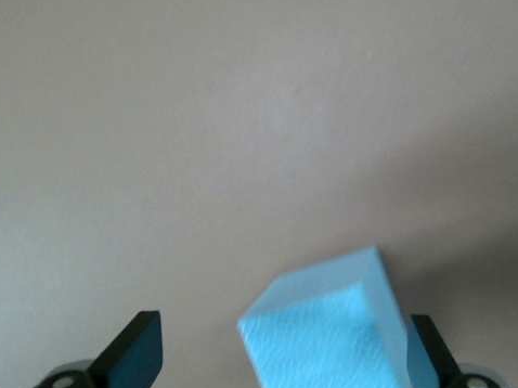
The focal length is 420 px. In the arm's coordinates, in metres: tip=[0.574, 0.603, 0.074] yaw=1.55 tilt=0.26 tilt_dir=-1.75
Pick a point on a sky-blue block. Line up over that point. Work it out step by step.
Sky-blue block: at (324, 333)
Where the gripper would land: (293, 314)
Gap right in the picture ≈ 0.013 m
Gap up in the picture ≈ -0.007 m
Picture right, in the arm's axes = (cos(yaw), sin(yaw)) = (cos(1.55), sin(1.55)) = (0.021, 1.000)
Picture up, in the arm's axes = (-sin(yaw), cos(yaw)) = (-1.000, 0.021)
Move = gap right × picture right + gap up × picture up = 0.013 × (0.021, 1.000) + (-0.007) × (-1.000, 0.021) = (0.007, 0.013) m
Goal = tip + move = (0.574, 0.603) + (0.007, 0.013) = (0.581, 0.616) m
Length of the move = √(0.007² + 0.013²) = 0.015 m
Lined up to begin with (within 0.02 m)? 0.015 < 0.02, so yes
